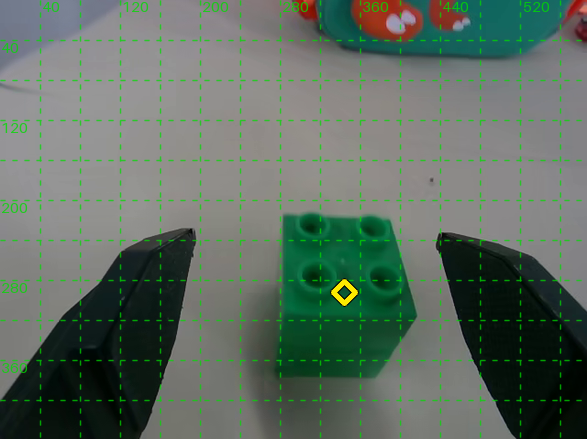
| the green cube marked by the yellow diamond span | 49 millimeters |
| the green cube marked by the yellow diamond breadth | 33 millimeters |
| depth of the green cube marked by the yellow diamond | 92 millimeters |
